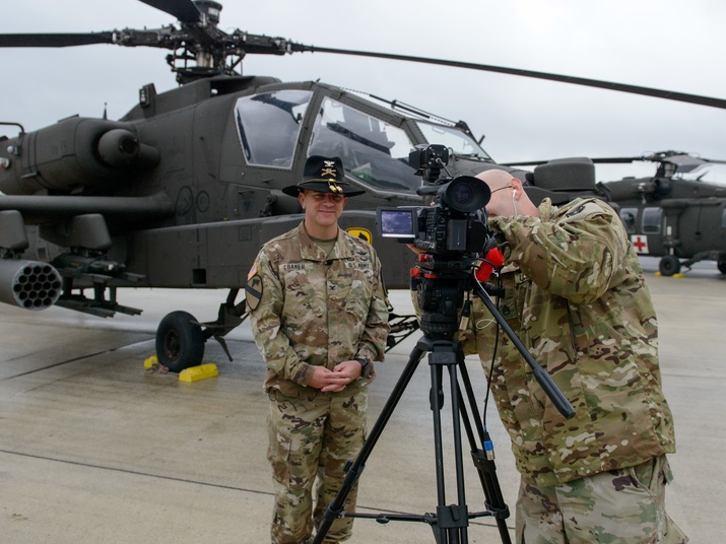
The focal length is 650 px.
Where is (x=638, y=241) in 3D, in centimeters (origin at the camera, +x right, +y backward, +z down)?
(751, -1724, -84)

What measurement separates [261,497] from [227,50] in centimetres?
520

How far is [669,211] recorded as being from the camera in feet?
54.2

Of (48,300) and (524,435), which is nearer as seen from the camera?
(524,435)

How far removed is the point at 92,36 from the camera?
6.57 meters

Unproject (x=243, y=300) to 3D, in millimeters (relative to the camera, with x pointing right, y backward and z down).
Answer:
(-1168, -6405, 281)

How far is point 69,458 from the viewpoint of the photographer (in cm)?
406

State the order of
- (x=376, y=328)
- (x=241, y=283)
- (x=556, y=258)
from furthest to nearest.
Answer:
(x=241, y=283), (x=376, y=328), (x=556, y=258)

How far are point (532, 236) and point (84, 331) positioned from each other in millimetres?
8122

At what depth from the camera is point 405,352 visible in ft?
23.6

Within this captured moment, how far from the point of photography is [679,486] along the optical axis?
3.56m

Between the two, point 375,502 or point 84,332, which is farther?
point 84,332

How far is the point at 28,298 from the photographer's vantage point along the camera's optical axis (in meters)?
5.92

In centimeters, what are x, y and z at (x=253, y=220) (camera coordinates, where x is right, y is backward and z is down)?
(-92, -548, -43)

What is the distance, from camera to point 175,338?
618 centimetres

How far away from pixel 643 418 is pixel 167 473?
286cm

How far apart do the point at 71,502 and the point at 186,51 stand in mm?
5181

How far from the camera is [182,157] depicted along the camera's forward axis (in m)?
6.63

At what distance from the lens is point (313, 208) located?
283cm

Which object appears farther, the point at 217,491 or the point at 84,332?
the point at 84,332

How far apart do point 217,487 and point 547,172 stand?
3.09 metres

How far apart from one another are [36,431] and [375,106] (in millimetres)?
3606

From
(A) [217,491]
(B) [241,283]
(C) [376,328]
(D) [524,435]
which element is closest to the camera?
(D) [524,435]
